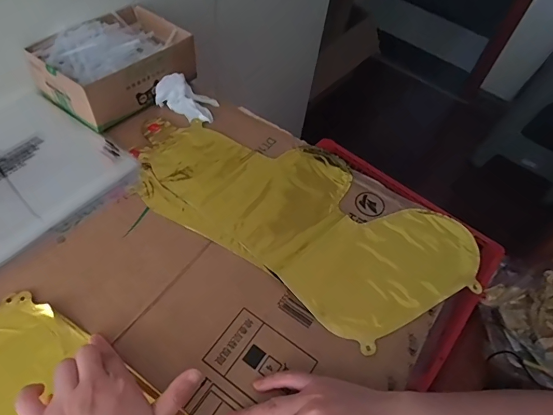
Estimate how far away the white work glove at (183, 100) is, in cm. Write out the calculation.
Endpoints: (155, 87), (213, 119)
True size ≈ 9.1 cm
Size in pixels = sqrt((213 - 155)^2 + (119 - 87)^2) = 66 px
Focal length ≈ 400 px
Distance = focal length * true size / size in pixels = 400 * 9.1 / 66 = 55.2 cm
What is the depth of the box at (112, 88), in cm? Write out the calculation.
Endpoints: (47, 98), (184, 29)
True size ≈ 21.4 cm
Size in pixels = sqrt((184 - 47)^2 + (98 - 29)^2) = 153 px
Distance = focal length * true size / size in pixels = 400 * 21.4 / 153 = 55.9 cm
